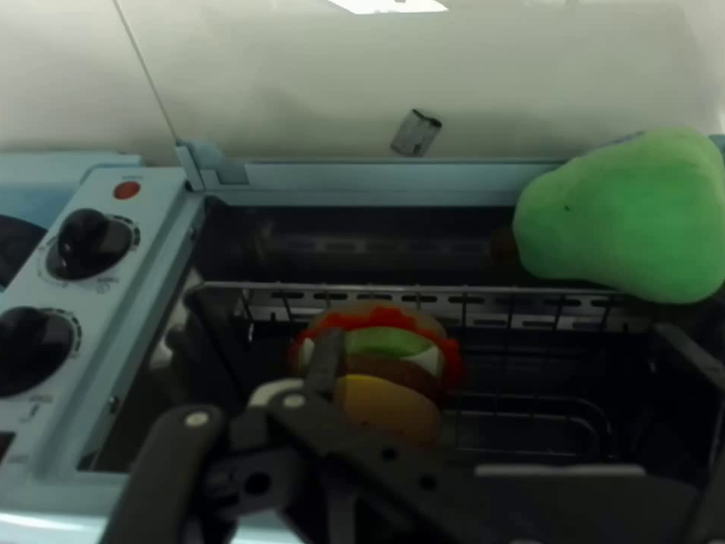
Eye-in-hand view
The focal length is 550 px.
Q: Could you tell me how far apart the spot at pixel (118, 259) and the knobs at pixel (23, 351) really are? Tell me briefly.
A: Close to 52 mm.
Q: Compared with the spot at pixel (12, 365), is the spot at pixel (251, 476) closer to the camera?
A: Yes.
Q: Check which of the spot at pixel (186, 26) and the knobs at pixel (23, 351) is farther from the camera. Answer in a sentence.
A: I'd go with the spot at pixel (186, 26).
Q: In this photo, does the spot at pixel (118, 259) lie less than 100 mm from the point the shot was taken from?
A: No.
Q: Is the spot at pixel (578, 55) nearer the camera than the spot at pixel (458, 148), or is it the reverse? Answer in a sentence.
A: The spot at pixel (578, 55) is the nearer one.
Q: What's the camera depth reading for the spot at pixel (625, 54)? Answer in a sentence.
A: It's about 238 mm away.
